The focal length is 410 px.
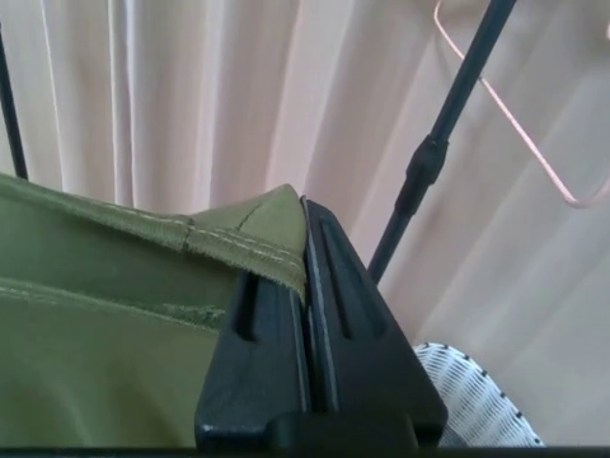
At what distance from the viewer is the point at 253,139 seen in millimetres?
693

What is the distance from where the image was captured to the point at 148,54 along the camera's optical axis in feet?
2.131

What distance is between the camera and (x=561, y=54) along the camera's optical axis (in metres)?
0.524

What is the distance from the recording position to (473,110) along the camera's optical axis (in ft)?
1.922

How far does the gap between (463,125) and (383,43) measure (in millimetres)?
159

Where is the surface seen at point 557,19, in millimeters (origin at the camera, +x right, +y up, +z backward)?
(293, 244, -508)

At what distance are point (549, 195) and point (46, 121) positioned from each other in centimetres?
90.8

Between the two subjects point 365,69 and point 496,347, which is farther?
point 496,347

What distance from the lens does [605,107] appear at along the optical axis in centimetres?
54.4

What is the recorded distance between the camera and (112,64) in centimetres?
72.6

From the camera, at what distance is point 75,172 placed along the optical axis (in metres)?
0.849

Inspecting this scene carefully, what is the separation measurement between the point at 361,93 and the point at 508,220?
0.980ft

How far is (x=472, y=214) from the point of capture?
2.204 ft

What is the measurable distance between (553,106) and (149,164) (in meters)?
0.666

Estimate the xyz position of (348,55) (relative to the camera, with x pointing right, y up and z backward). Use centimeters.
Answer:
(6.2, 24.9, -59.8)

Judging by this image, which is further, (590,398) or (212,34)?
(590,398)

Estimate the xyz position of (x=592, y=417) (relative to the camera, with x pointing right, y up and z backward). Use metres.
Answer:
(0.557, -0.368, -0.852)

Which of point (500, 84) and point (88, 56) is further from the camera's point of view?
point (88, 56)

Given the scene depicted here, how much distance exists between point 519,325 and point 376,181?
0.375 m

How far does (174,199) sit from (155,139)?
0.144 meters

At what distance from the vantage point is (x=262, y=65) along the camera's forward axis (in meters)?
0.611
